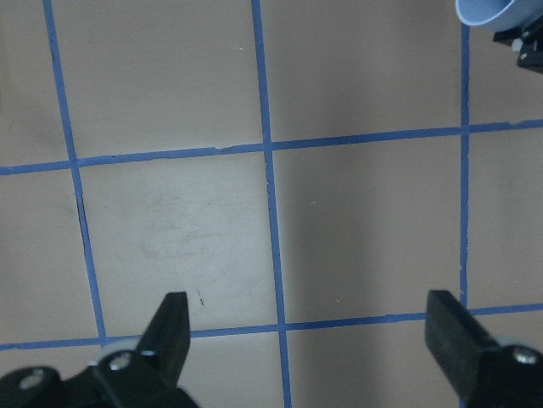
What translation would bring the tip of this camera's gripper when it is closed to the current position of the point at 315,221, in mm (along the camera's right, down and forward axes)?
(35, -15, 340)

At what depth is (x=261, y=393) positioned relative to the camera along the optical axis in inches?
21.38

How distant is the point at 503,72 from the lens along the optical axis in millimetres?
466

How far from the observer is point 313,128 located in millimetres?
478

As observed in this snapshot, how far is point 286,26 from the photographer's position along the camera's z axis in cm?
45.7

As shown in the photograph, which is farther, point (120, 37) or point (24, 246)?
point (24, 246)

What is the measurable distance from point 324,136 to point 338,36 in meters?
0.114

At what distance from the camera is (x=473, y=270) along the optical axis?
0.511m

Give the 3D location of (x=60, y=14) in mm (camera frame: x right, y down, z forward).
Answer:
(-250, -216, 454)

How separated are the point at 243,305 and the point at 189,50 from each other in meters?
0.322

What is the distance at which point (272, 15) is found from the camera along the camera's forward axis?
1.491ft

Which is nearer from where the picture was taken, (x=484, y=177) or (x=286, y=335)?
(x=484, y=177)

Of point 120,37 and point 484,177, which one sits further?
point 484,177

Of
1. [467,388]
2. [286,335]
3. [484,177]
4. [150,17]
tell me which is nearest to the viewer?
[467,388]

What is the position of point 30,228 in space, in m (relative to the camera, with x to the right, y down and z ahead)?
(-0.313, 0.032, 0.500)

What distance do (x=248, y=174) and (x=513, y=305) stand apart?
0.386m

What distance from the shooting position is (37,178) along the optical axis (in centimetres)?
48.9

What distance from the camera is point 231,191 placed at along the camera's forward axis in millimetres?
492

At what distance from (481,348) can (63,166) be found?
502mm

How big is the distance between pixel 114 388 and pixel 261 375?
0.488 m

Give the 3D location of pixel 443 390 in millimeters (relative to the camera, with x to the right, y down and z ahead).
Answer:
(226, 257, 542)

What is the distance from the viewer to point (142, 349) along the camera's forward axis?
0.109 m

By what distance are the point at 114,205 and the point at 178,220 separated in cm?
8.2

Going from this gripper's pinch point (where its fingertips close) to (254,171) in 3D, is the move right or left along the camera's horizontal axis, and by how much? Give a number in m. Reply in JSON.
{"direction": "left", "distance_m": 0.041}

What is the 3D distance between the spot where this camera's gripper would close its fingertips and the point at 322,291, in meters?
0.368

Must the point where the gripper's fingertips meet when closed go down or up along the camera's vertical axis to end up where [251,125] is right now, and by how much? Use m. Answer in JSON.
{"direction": "up", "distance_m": 0.131}

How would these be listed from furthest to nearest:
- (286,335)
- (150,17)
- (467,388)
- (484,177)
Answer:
(286,335)
(484,177)
(150,17)
(467,388)
